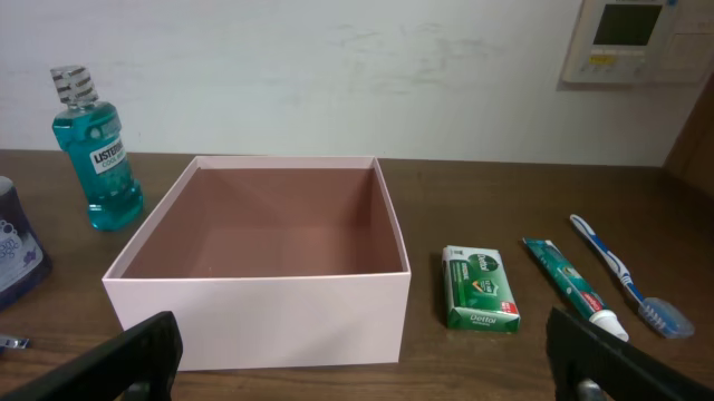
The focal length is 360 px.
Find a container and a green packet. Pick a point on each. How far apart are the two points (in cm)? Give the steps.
Container: at (263, 254), depth ≈ 39.0 cm
Green packet: at (482, 311), depth ≈ 29.5 cm
Difference across the image ≈ 20.5 cm
Depth difference = 39.0 − 29.5 = 9.5 cm
Total distance = √(difference across the image² + depth difference²) = √(20.5² + 9.5²) = 22.6 cm
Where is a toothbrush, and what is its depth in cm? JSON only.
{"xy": [661, 313], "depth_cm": 31.3}
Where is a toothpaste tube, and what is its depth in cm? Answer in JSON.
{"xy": [573, 285], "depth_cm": 33.4}
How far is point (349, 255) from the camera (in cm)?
39.2
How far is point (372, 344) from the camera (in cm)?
26.3
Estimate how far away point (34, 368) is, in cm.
26.8
